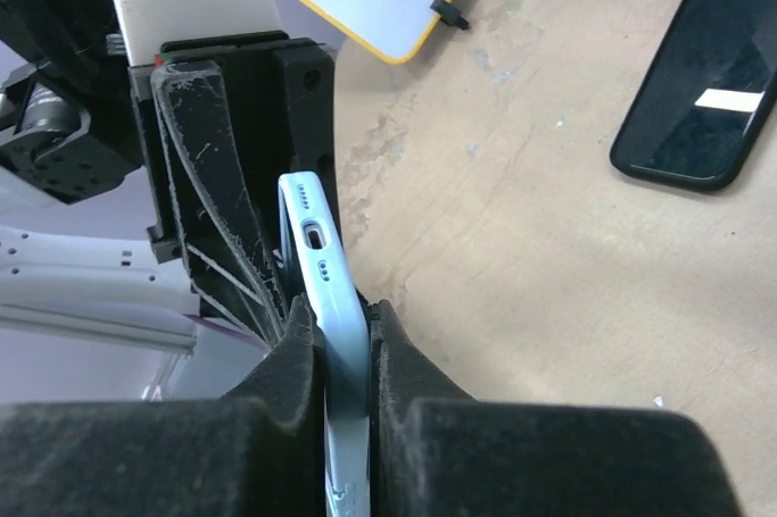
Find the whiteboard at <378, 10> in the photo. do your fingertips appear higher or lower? lower
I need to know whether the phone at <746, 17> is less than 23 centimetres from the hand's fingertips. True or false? false
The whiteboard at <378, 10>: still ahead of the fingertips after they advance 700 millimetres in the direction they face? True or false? false
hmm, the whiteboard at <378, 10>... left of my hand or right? right
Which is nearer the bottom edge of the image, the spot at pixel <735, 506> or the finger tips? the spot at pixel <735, 506>
